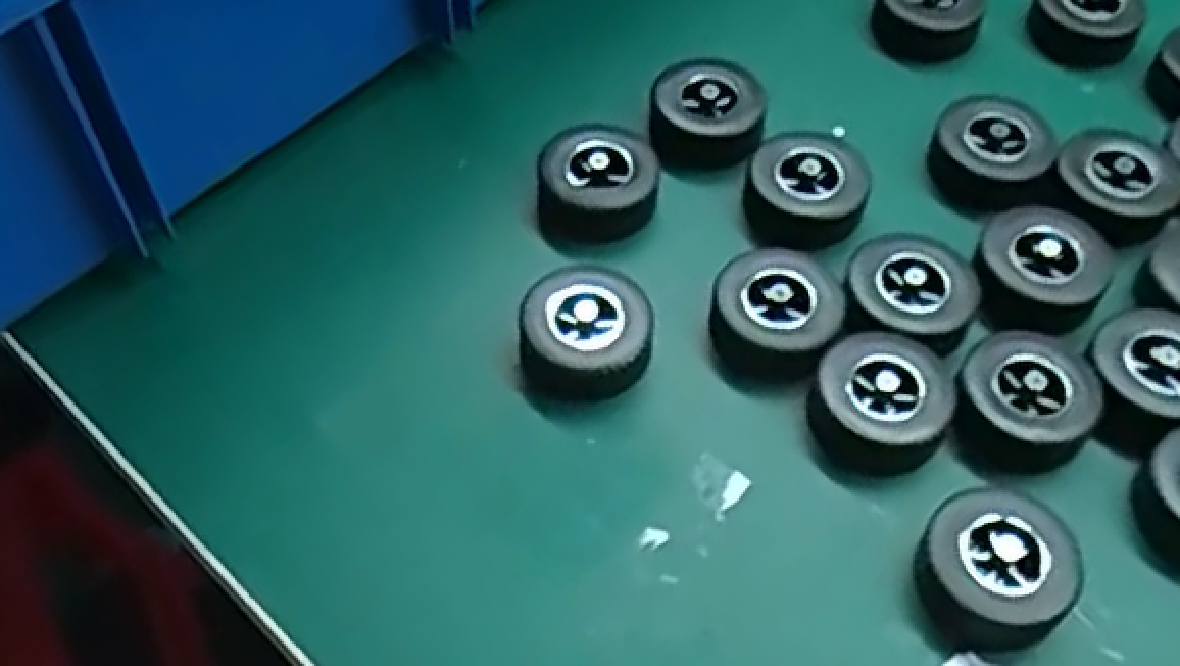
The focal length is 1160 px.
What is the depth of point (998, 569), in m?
0.285
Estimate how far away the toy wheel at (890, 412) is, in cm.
32.6
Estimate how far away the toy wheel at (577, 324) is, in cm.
33.7
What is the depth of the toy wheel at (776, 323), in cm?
34.4
